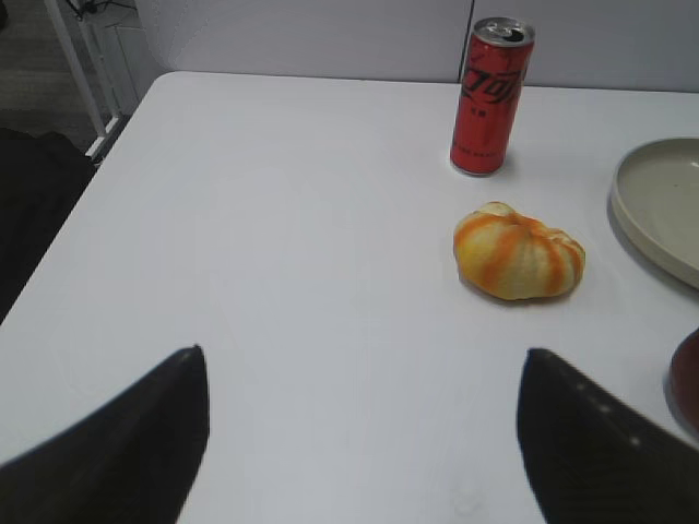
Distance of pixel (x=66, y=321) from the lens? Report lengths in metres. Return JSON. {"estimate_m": 0.396}
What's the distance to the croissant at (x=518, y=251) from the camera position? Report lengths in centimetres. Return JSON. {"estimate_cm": 39.8}
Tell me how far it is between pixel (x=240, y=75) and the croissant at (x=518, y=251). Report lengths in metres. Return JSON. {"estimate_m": 0.427}
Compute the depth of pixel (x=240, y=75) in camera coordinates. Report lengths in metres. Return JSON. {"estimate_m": 0.661}
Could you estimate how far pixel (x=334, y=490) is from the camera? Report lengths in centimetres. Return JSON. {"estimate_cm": 31.7}
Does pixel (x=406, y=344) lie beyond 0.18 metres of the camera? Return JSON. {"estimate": true}
